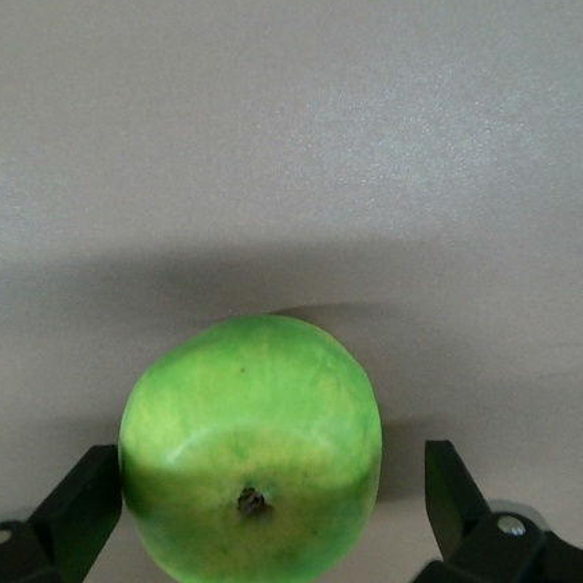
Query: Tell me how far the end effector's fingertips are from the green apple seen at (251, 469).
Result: 35 millimetres.
